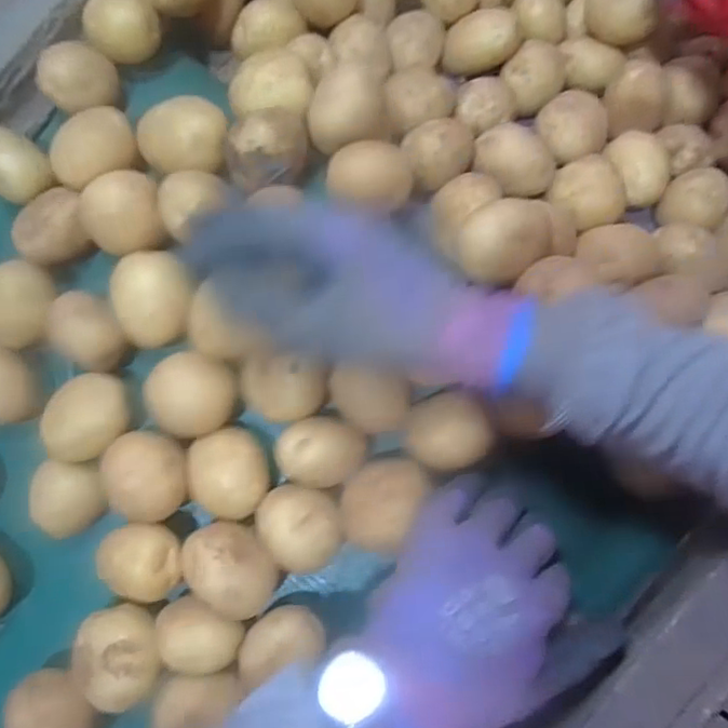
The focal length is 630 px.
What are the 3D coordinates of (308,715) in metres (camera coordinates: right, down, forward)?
(-0.026, 0.161, 0.284)

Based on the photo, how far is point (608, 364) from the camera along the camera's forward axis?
279 mm

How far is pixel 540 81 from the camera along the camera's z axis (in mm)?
476

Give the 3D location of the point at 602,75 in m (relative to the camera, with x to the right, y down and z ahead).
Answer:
(0.182, -0.222, 0.500)

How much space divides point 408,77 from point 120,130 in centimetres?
20.2

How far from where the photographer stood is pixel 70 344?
1.233 ft

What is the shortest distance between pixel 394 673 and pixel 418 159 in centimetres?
31.8

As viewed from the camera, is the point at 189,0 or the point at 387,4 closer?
the point at 189,0

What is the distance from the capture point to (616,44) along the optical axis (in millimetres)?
490

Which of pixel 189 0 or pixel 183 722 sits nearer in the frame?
pixel 183 722

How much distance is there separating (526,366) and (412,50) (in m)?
0.30

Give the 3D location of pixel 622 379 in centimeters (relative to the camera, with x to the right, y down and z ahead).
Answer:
(11.0, 0.7, 27.6)

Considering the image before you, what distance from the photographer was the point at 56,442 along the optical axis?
368 mm

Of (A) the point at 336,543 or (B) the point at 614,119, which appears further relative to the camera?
(B) the point at 614,119

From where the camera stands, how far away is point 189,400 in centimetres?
37.6

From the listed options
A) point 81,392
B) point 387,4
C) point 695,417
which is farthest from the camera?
point 387,4

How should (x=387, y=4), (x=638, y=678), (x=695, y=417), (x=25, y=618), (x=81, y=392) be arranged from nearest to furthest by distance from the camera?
(x=695, y=417)
(x=638, y=678)
(x=81, y=392)
(x=25, y=618)
(x=387, y=4)

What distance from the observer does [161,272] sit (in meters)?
0.38

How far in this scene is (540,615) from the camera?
1.028 ft

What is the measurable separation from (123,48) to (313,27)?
13.7 cm

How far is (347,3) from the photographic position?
1.456 feet

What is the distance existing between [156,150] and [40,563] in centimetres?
28.6

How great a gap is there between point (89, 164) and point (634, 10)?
39.1 cm
